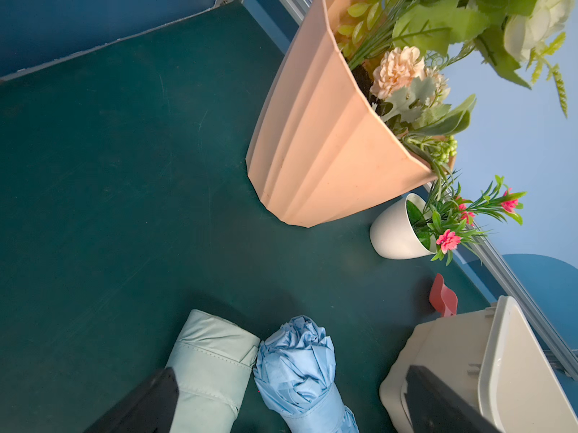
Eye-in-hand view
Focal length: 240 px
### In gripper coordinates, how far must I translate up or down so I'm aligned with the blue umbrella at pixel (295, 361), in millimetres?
down: 102 millimetres

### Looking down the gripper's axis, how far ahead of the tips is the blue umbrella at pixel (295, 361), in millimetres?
~78 millimetres

